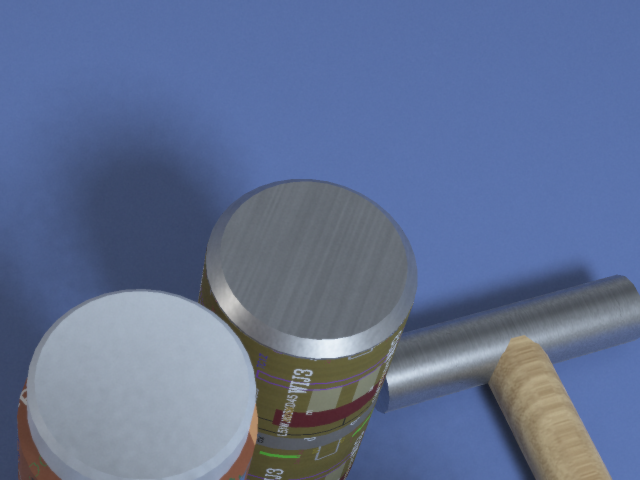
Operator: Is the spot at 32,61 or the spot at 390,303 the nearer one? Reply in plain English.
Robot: The spot at 390,303, by the look of it.
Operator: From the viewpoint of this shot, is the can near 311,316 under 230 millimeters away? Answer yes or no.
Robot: No
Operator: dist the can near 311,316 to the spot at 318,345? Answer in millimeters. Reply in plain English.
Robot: ~9 millimeters
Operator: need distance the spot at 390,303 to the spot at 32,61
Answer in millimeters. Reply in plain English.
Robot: Looks like 254 millimeters.
